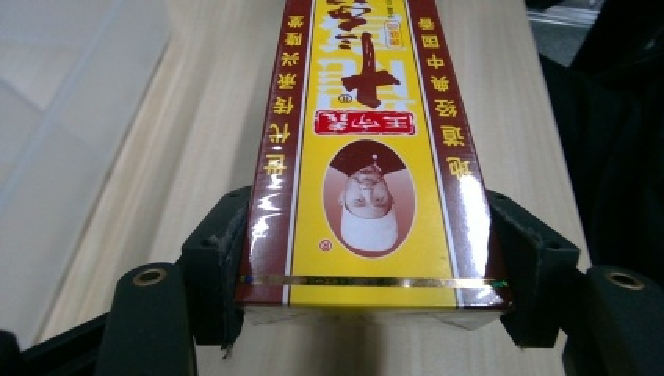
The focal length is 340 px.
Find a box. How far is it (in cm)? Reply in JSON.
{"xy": [371, 246], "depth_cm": 7.2}
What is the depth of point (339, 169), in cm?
8.3
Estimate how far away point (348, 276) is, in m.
0.069
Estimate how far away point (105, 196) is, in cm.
15.5
